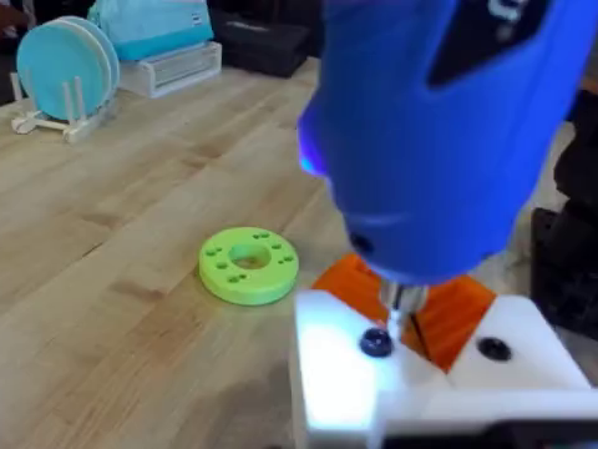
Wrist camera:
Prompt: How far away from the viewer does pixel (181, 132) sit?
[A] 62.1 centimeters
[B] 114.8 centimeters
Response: A

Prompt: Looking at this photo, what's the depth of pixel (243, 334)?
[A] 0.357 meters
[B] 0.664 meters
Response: A

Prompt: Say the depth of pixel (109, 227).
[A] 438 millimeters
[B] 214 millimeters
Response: A

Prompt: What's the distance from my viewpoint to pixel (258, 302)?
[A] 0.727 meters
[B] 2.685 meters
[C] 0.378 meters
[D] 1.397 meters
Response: C

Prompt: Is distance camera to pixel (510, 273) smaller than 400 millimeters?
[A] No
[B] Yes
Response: A

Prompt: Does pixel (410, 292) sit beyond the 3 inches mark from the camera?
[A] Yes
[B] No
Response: A

